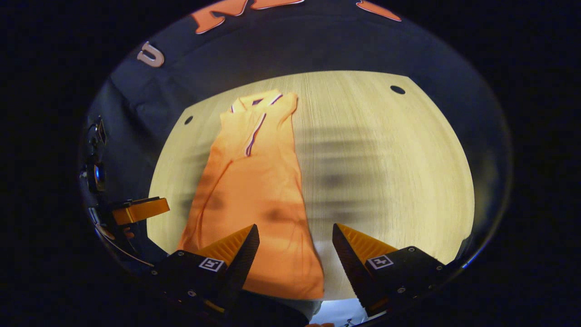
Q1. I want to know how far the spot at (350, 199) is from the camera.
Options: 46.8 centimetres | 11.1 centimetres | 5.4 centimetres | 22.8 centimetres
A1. 22.8 centimetres

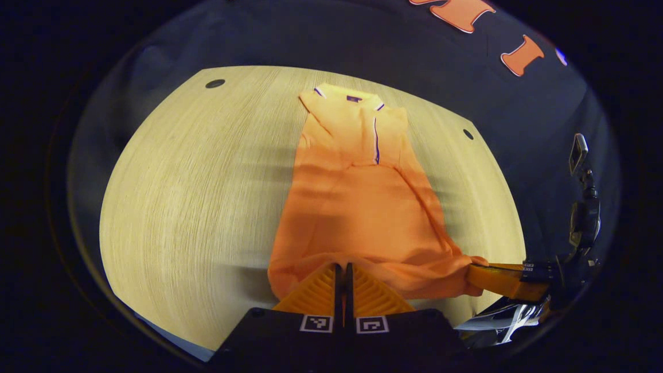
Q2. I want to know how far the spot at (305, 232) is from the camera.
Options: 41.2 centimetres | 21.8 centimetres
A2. 21.8 centimetres

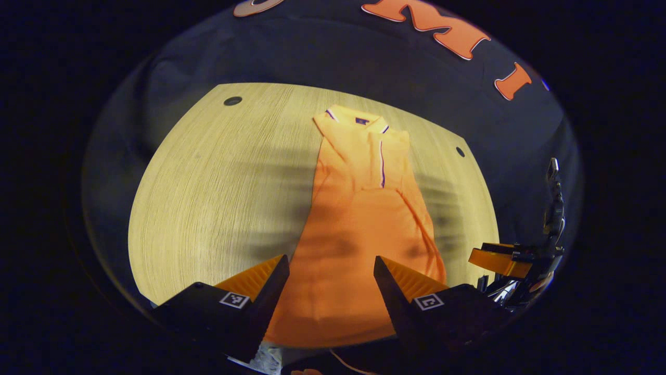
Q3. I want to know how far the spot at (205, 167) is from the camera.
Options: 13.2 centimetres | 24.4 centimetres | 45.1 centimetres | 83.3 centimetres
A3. 24.4 centimetres

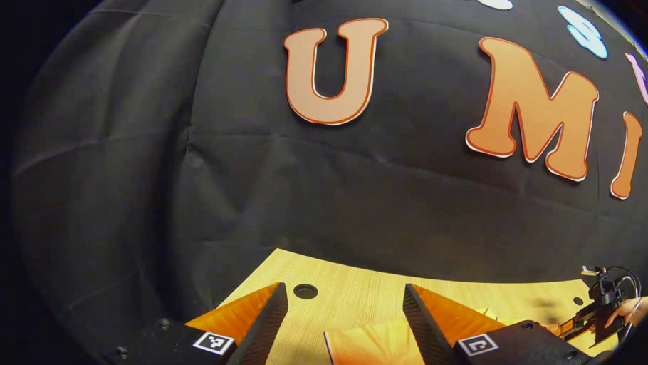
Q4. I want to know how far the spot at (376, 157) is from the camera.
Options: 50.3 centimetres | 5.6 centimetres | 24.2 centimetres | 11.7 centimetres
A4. 50.3 centimetres

